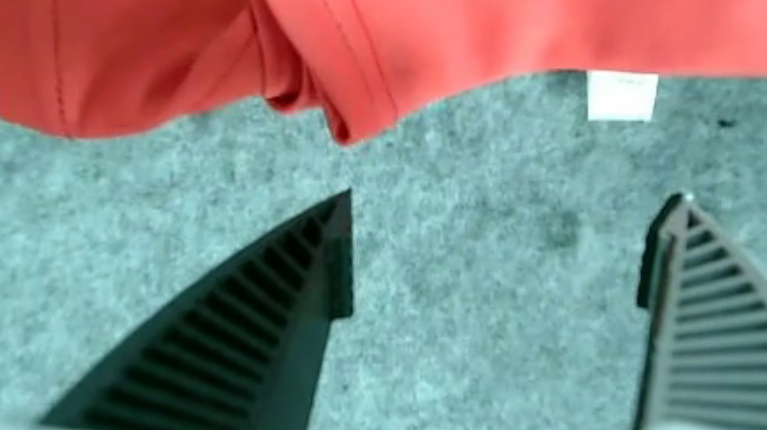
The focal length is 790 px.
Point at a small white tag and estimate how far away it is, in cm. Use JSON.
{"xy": [620, 95], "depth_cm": 18.9}
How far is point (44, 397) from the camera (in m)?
0.207
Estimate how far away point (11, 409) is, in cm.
20.7
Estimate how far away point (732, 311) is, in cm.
9.7
